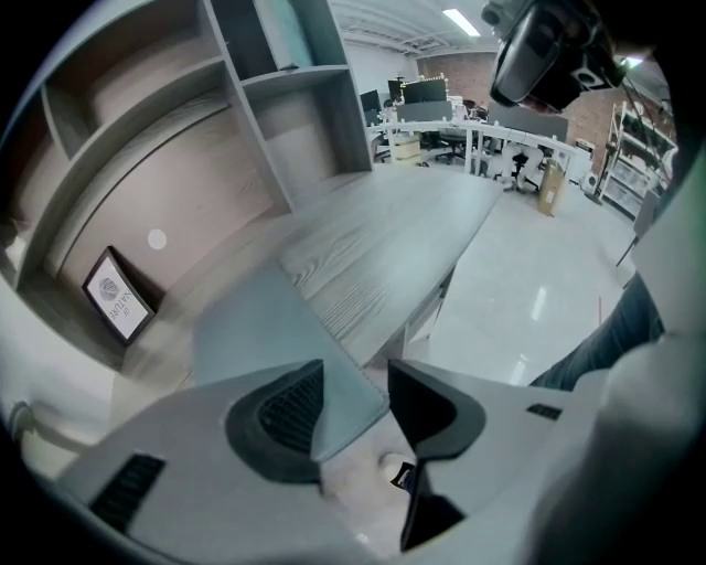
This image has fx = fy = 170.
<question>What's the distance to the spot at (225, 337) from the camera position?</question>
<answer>6.1 inches.</answer>
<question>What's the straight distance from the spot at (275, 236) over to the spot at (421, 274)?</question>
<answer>10.3 inches.</answer>
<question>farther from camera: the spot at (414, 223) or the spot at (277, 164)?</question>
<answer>The spot at (277, 164).</answer>
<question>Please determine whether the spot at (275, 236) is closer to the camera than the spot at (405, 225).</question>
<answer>Nope.</answer>
